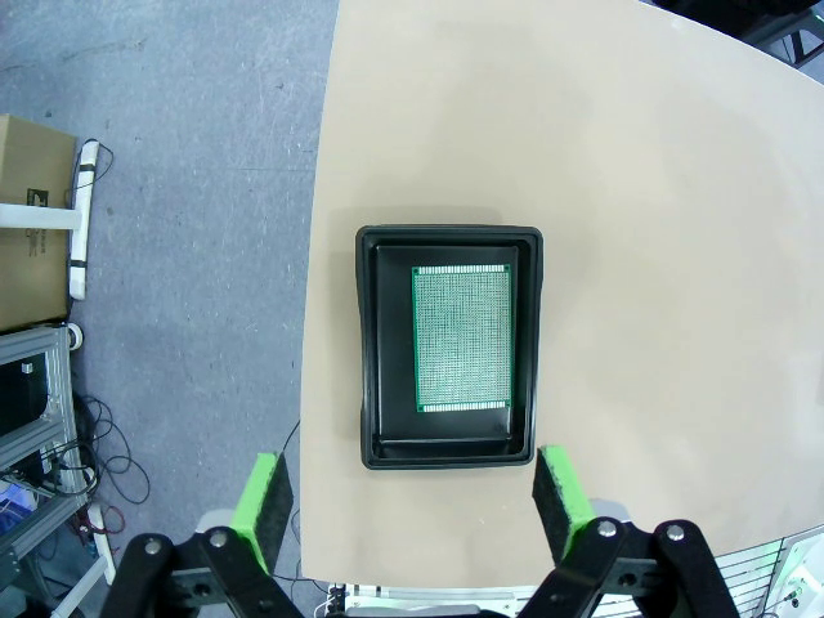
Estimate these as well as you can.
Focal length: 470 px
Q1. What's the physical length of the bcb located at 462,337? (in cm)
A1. 11.9 cm.

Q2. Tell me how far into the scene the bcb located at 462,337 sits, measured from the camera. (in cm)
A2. 37.1 cm.

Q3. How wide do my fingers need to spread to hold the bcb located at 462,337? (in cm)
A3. 7.9 cm.

